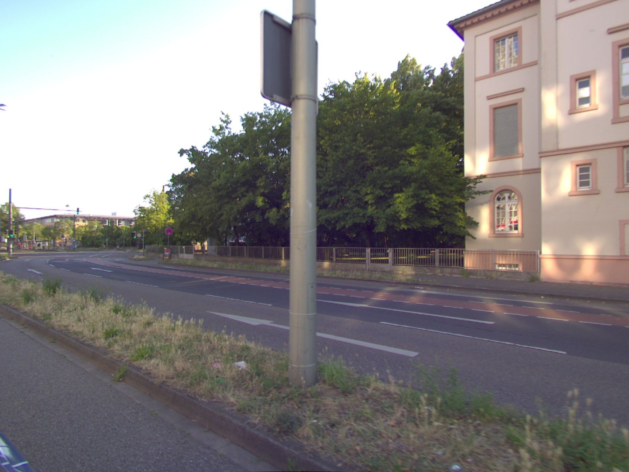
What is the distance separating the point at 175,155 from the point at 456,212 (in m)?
22.0

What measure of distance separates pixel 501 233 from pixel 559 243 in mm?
5049

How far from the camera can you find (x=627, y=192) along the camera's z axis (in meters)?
13.5

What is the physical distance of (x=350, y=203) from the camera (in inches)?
783

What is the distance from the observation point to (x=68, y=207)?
57.1m

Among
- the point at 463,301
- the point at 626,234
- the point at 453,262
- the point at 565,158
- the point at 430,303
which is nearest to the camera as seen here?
the point at 430,303

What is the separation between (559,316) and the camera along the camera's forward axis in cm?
863

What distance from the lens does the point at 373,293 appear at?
12.8 metres

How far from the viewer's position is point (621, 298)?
11234 mm

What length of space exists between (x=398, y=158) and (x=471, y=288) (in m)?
8.83

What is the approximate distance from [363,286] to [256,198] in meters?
9.82

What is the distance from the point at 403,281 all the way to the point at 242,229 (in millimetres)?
17483

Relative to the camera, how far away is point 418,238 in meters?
25.5

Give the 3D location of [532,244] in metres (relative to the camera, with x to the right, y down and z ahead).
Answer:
(10.17, 0.38, 18.74)

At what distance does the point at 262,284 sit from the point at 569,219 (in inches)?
454

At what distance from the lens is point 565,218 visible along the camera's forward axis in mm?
14656

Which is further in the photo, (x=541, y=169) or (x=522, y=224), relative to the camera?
(x=522, y=224)

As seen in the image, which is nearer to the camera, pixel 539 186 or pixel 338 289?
pixel 338 289

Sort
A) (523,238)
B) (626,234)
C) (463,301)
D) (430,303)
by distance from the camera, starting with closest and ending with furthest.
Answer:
(430,303) → (463,301) → (626,234) → (523,238)

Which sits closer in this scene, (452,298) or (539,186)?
(452,298)

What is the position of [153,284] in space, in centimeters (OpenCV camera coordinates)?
(-612, 181, 1469)

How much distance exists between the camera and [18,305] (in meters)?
7.90

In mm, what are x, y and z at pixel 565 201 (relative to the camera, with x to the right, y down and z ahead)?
(9119, -1215, 14625)
